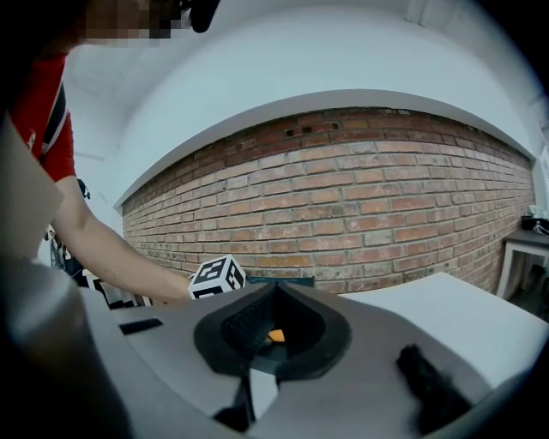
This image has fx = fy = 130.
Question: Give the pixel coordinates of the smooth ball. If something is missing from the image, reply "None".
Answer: None

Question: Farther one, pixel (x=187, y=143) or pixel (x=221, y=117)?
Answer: pixel (x=187, y=143)

